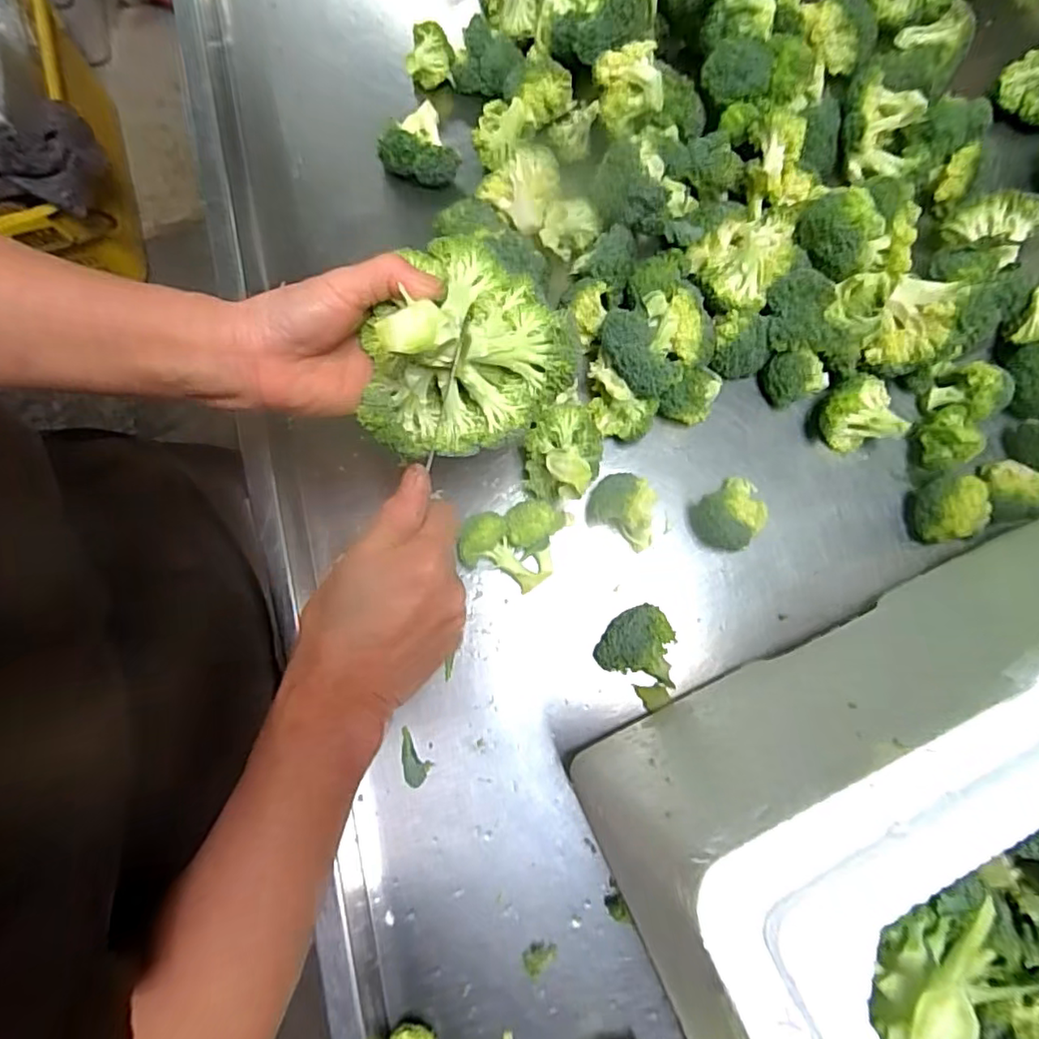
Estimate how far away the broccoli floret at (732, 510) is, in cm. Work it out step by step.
Edge pixels: (698, 540), (759, 495)
Physical size ≈ 5.6 cm
Apparent size = √((759 − 698)² + (540 − 495)²) = 76 px
Focal length ≈ 600 px
Distance from the camera = focal length × physical size / apparent size = 600 × 5.6 / 76 = 44.2 cm
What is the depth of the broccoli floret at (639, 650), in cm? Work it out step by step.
Edge pixels: (656, 606), (657, 681)
Physical size ≈ 5.3 cm
Apparent size = √((657 − 656)² + (681 − 606)²) = 75 px
Distance from the camera = focal length × physical size / apparent size = 600 × 5.3 / 75 = 42.4 cm
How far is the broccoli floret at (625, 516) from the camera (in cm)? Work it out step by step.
Edge pixels: (635, 475), (635, 551)
Physical size ≈ 5.7 cm
Apparent size = 551 − 475 = 76 px
Distance from the camera = focal length × physical size / apparent size = 600 × 5.7 / 76 = 45.0 cm
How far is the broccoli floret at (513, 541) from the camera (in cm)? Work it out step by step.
Edge pixels: (461, 528), (552, 569)
Physical size ≈ 7.4 cm
Apparent size = √((552 − 461)² + (569 − 528)²) = 100 px
Distance from the camera = focal length × physical size / apparent size = 600 × 7.4 / 100 = 44.4 cm
